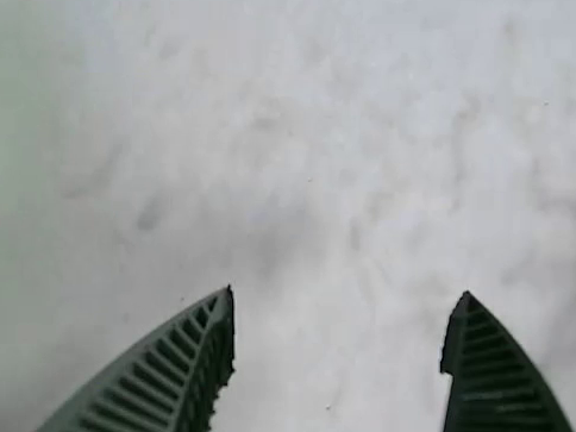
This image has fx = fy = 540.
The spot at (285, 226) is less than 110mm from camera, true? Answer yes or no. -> no
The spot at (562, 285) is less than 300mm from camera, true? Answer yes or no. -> yes
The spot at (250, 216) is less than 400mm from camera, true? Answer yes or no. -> yes
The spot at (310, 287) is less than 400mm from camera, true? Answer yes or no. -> yes
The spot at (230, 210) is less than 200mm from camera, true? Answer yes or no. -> yes
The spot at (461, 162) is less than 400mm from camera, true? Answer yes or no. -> yes
